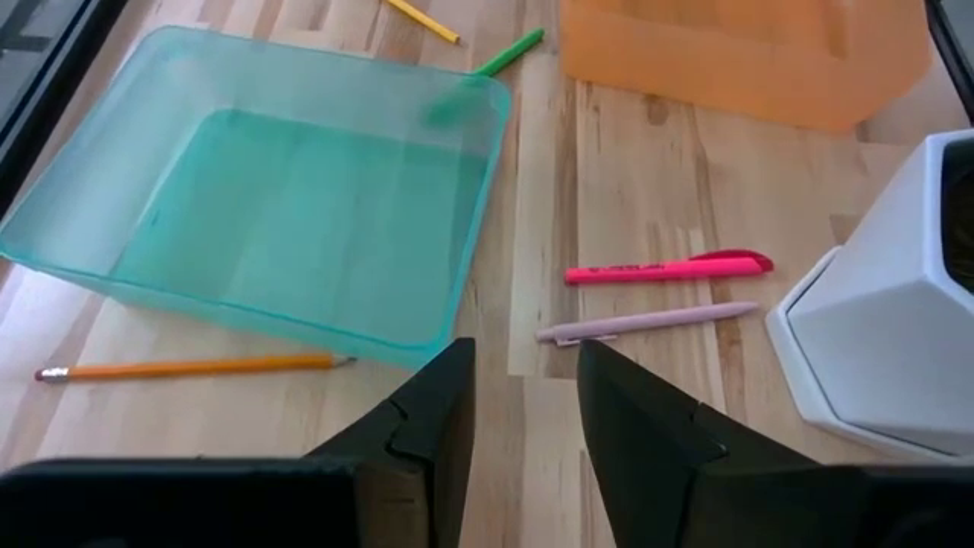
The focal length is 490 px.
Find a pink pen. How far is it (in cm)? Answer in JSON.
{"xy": [725, 264], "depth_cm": 32.3}
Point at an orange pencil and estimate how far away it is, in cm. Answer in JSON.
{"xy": [235, 366], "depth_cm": 30.1}
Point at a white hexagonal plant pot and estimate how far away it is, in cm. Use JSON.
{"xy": [871, 324], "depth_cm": 21.9}
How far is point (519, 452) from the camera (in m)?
0.285
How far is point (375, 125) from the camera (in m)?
0.378
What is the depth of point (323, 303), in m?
0.321
